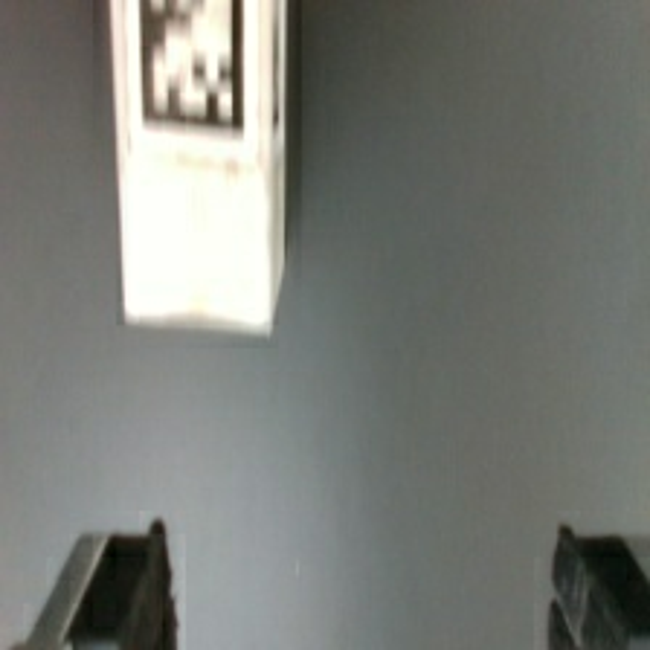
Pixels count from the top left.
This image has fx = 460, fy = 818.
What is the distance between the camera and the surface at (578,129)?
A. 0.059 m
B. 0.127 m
B. 0.127 m
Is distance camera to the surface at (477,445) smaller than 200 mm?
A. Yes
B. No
A. Yes
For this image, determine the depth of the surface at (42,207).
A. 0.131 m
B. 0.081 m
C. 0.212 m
A. 0.131 m
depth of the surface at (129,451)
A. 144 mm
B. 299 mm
A. 144 mm
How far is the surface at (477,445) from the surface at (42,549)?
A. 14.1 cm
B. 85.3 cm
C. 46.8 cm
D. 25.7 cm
A. 14.1 cm
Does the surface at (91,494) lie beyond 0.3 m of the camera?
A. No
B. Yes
A. No
